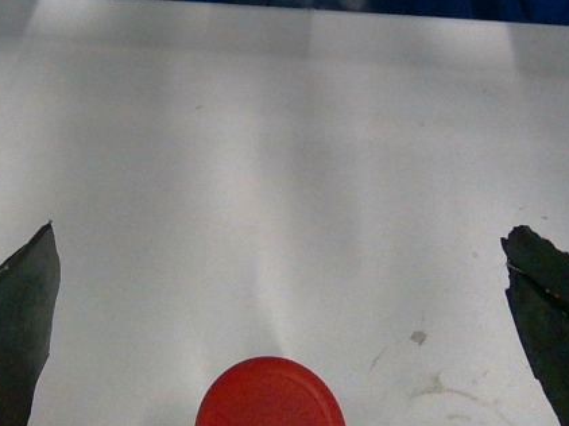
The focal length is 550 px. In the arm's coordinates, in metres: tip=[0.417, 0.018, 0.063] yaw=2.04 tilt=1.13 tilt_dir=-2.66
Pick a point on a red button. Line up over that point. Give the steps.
Red button: at (266, 403)
Spot straight below the gripper: (264, 389)
Error right in the picture ~ -0.001 m
Error up in the picture ~ -0.015 m
Picture right, in the arm's axes = (cos(yaw), sin(yaw)) = (cos(2.04), sin(2.04)) = (-0.452, 0.892)
Picture up, in the arm's axes = (-sin(yaw), cos(yaw)) = (-0.892, -0.452)
Move = error right * picture right + error up * picture up = -0.001 * (-0.452, 0.892) + (-0.015) * (-0.892, -0.452) = (0.014, 0.006) m
Goal = tip + move = (0.417, 0.018) + (0.014, 0.006) = (0.431, 0.024) m
Distance to move = sqrt(0.014**2 + 0.006**2) = 0.015 m
Lined up before moving (within 0.02 m)? 0.015 < 0.02, so yes
